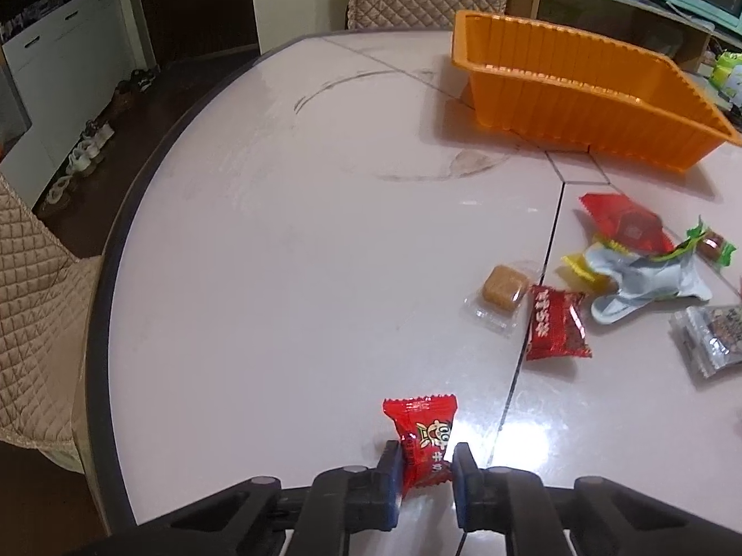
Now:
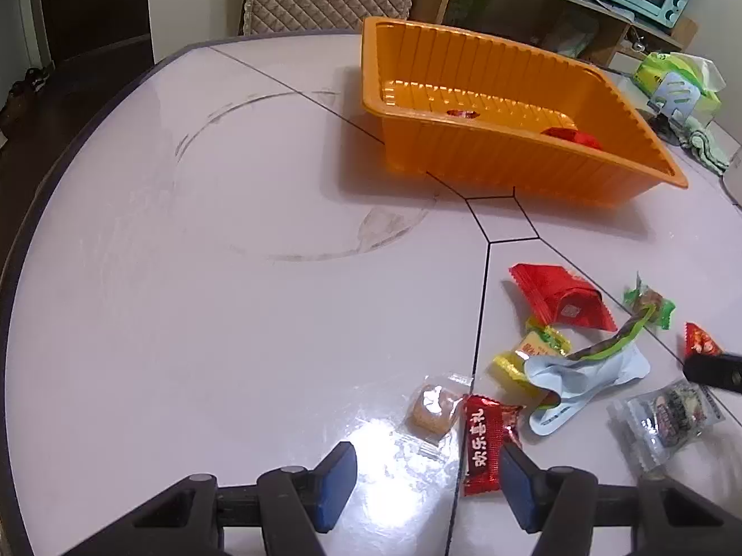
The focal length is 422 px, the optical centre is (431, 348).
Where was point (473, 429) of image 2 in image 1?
[538, 304]
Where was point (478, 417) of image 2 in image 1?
[543, 295]
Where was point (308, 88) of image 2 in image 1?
[410, 68]
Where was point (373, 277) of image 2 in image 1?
[460, 195]
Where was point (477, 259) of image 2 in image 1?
[551, 191]
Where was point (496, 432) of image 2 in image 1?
[559, 312]
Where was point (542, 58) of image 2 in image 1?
[614, 46]
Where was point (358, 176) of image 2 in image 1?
[451, 129]
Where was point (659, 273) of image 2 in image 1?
[725, 227]
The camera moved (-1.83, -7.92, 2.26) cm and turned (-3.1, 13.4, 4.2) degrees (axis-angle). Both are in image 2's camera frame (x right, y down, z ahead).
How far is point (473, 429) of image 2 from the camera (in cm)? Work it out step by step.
In image 1: (538, 304)
Lens distortion: small
With the camera's turn undone = (538, 304) rotated by (3.1, -13.4, -4.2) degrees = (433, 278)
Shift in y = 278 - 429 = -151 px
Pixels from centre = 278 - 348 = -70 px
Depth = (focal length · move down - pixels from centre · move ahead) / shift = (422 · (-7.92) - (-70) · 2.26) / (-151) = (-3342.24 - (-158.2)) / (-151) = -3184.04 / (-151) = 21.1 cm
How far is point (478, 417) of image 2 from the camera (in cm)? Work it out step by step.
In image 1: (543, 295)
Lens distortion: small
With the camera's turn undone = (543, 295) rotated by (3.1, -13.4, -4.2) degrees = (437, 269)
Shift in y = 269 - 417 = -148 px
Pixels from centre = 269 - 348 = -79 px
Depth = (focal length · move down - pixels from centre · move ahead) / shift = (422 · (-7.92) - (-79) · 2.26) / (-148) = (-3342.24 - (-178.54)) / (-148) = -3163.7 / (-148) = 21.4 cm
